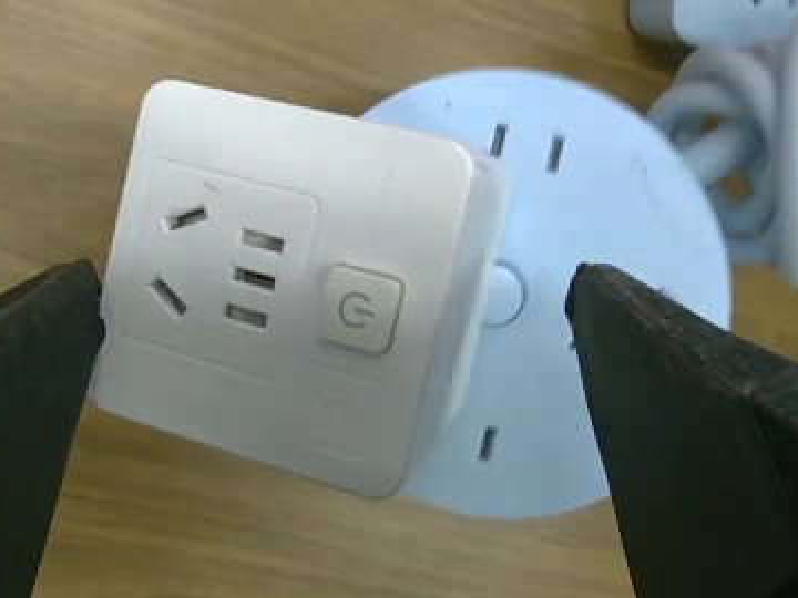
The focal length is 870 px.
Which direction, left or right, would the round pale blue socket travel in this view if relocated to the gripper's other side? Left.
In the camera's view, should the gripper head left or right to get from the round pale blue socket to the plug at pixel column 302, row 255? Left.
